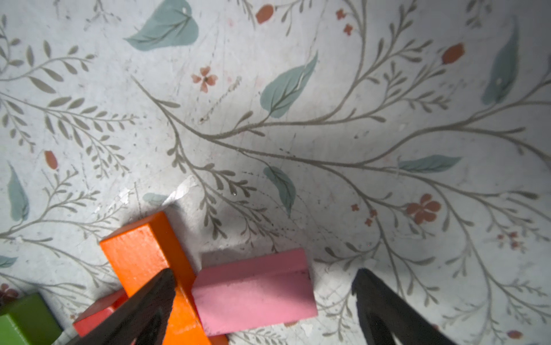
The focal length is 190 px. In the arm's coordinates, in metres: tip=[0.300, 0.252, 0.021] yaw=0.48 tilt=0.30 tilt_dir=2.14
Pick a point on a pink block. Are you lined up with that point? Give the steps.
Pink block: pixel (253, 295)
Spot straight below the gripper: (268, 279)
Offset right in the image ≈ -0.007 m
Offset up in the image ≈ -0.007 m
Image right, in the arm's axes = (cos(yaw), sin(yaw)) = (cos(0.48), sin(0.48)) = (0.887, 0.462)
Image up, in the arm's axes = (-sin(yaw), cos(yaw)) = (-0.462, 0.887)
Move = offset right × image right + offset up × image up = -0.007 × (0.887, 0.462) + (-0.007) × (-0.462, 0.887) = (-0.003, -0.009) m
Goal = tip + move = (0.300, 0.252) + (-0.003, -0.009) = (0.297, 0.243) m
Distance to move = √((-0.003)² + (-0.009)²) = 0.009 m
Lined up (within 0.02 m)? 0.009 < 0.02, so yes
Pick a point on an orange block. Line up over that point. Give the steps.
Orange block: pixel (146, 248)
Spot straight below the gripper: (268, 279)
Offset right in the image ≈ -0.059 m
Offset up in the image ≈ 0.014 m
Image right, in the arm's axes = (cos(yaw), sin(yaw)) = (cos(0.48), sin(0.48)) = (0.887, 0.462)
Image up, in the arm's axes = (-sin(yaw), cos(yaw)) = (-0.462, 0.887)
Move = offset right × image right + offset up × image up = -0.059 × (0.887, 0.462) + 0.014 × (-0.462, 0.887) = (-0.059, -0.015) m
Goal = tip + move = (0.300, 0.252) + (-0.059, -0.015) = (0.241, 0.237) m
Distance to move = √((-0.059)² + (-0.015)²) = 0.061 m
Lined up before moving (within 0.02 m)? 0.061 ≥ 0.02, so no
